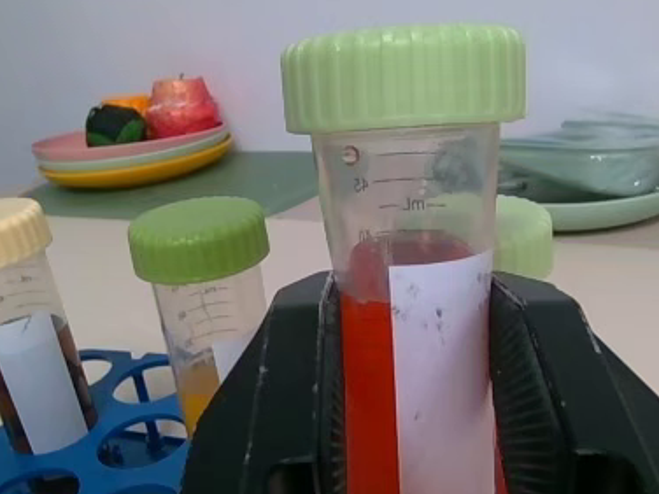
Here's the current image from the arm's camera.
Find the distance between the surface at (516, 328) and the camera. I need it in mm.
around 85 millimetres
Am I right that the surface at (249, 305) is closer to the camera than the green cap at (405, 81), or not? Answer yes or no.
no
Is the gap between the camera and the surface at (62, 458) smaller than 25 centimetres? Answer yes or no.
yes
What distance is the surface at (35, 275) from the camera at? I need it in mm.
around 191 millimetres
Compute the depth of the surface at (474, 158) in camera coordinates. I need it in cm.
around 8.9 centimetres
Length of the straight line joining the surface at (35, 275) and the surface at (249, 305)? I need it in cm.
around 6.6 centimetres
